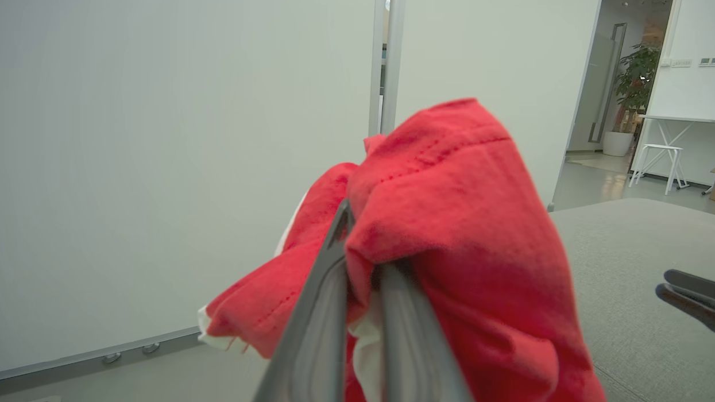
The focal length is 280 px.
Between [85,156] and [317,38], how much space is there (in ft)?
1.721

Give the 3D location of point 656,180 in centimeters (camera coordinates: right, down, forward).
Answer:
(367.5, -25.2, 330.8)

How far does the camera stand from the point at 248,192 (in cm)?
66.5

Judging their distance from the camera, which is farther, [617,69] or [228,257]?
[617,69]

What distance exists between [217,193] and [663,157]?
456.2 cm

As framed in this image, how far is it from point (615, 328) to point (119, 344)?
95.8 centimetres

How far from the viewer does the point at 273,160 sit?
2.200 ft

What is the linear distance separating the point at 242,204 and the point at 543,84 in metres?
1.158

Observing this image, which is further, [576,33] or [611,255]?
[576,33]

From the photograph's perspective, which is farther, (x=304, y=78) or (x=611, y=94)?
(x=611, y=94)

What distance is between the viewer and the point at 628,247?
0.590 meters

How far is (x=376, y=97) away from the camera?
2.450 ft

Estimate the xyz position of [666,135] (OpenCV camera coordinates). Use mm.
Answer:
(3502, -740, 3012)

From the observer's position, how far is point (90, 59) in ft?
1.495

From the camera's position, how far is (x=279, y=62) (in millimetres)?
608

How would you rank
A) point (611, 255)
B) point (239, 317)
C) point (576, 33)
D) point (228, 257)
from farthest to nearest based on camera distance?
point (576, 33) > point (228, 257) > point (611, 255) > point (239, 317)

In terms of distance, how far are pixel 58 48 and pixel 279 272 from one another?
653 mm

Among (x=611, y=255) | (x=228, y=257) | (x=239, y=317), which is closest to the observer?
(x=239, y=317)

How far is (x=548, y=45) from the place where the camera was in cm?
100.3

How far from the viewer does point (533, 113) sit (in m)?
1.078

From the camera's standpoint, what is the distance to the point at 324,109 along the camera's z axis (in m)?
0.690

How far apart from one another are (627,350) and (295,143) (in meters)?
0.689

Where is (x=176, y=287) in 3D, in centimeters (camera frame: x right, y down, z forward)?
(-42.4, 20.3, 65.2)
